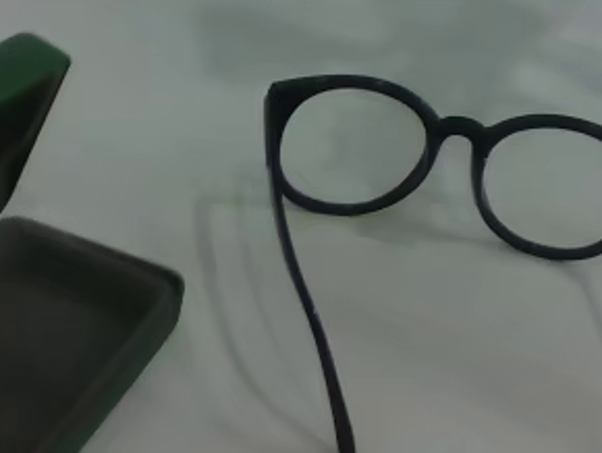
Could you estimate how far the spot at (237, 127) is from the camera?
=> 52.1 centimetres
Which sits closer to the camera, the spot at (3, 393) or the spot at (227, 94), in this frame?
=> the spot at (3, 393)
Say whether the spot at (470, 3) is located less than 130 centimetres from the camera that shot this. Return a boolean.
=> true
